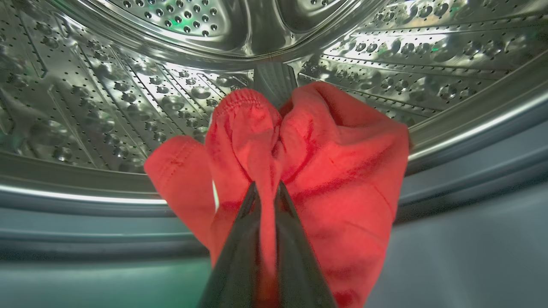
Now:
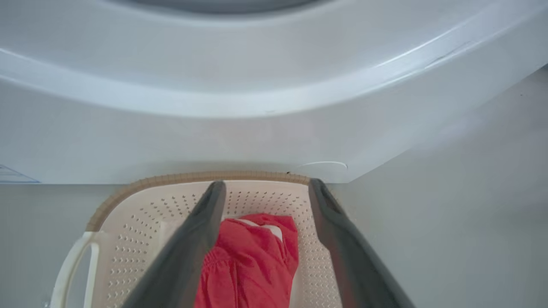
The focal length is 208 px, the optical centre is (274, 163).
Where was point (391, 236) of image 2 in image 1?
out of view
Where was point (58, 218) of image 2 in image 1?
out of view
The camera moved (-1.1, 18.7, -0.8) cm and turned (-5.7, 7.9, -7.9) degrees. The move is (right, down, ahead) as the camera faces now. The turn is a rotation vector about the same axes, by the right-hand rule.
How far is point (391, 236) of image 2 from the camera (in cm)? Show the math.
Same point in image 1: out of view, so can't triangulate
Depth by eye ≈ 45.7 cm
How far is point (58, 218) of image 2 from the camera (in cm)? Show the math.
Same point in image 1: out of view, so can't triangulate
Depth by eye ≈ 28.1 cm
